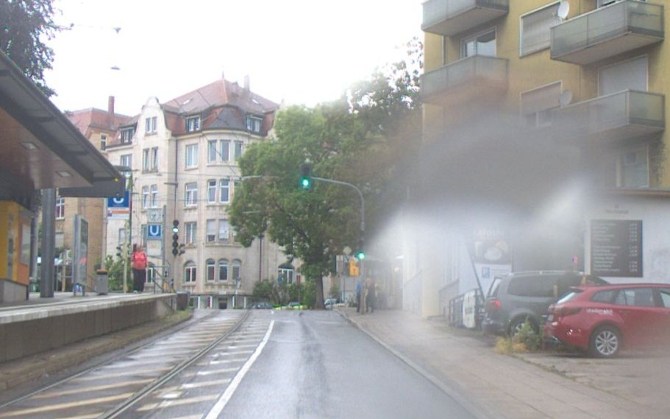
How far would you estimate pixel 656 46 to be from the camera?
3818 centimetres

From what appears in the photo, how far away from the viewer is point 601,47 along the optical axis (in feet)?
128

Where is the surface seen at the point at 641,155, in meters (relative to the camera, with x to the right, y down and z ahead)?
(10.07, -1.71, 38.80)

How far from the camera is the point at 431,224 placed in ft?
156

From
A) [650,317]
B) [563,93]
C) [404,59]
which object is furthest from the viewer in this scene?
[404,59]

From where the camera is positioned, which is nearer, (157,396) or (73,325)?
(157,396)

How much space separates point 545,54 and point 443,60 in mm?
6627

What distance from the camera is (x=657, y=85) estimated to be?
37.9 meters

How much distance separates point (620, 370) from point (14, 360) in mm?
9642

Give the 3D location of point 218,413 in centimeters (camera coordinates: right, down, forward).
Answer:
(-129, 214, 1303)

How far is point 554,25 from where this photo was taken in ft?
133

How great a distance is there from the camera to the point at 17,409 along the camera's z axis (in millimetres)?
13095

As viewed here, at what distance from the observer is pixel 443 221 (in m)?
47.6

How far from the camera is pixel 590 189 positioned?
33.1m

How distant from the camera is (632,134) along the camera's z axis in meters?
38.8

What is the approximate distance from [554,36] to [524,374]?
22980 mm

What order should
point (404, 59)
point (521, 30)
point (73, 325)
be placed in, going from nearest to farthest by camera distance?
1. point (73, 325)
2. point (521, 30)
3. point (404, 59)

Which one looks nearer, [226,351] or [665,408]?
[665,408]

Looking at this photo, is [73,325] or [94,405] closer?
[94,405]

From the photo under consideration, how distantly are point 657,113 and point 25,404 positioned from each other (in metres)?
28.1

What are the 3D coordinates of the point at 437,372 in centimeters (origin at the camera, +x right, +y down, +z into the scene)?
(166, 253, 1916)

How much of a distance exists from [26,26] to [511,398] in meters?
50.1

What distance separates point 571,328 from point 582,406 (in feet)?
30.8
